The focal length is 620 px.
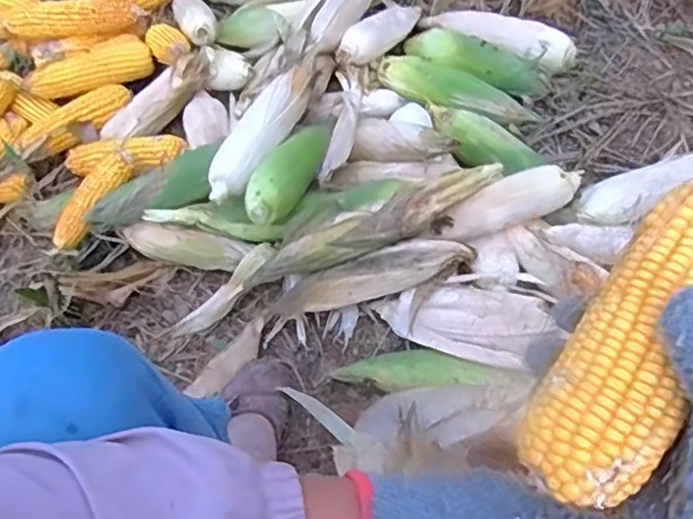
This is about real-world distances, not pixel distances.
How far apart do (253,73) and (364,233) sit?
417 millimetres

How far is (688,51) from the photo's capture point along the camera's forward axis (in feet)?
3.661

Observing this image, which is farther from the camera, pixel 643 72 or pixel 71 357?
pixel 643 72

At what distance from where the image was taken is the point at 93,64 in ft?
3.778

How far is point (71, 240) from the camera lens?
951 mm

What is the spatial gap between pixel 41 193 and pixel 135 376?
0.777 m

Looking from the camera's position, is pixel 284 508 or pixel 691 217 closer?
pixel 691 217

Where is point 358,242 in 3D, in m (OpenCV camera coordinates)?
(0.016, -0.020, 0.816)

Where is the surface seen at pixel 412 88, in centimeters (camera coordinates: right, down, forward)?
(10.8, -27.6, 104.1)

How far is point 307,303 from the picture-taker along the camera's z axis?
2.749 feet

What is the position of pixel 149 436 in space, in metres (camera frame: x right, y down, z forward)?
(-0.104, 0.094, 0.324)

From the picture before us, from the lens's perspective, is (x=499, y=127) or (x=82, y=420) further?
(x=499, y=127)

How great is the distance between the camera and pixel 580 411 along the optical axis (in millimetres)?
250

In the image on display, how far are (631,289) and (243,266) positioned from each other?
0.685m

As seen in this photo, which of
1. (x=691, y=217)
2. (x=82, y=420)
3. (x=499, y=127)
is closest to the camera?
(x=691, y=217)

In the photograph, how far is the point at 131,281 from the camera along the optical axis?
2.973ft

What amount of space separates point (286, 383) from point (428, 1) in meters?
0.755

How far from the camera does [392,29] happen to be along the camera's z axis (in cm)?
109.5

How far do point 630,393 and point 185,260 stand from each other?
77.5 centimetres

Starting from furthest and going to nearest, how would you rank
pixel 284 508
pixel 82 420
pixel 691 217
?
pixel 82 420 → pixel 284 508 → pixel 691 217

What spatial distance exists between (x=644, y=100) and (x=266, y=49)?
0.641m

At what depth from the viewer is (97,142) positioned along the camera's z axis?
1.059m

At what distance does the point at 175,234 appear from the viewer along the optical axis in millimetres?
928
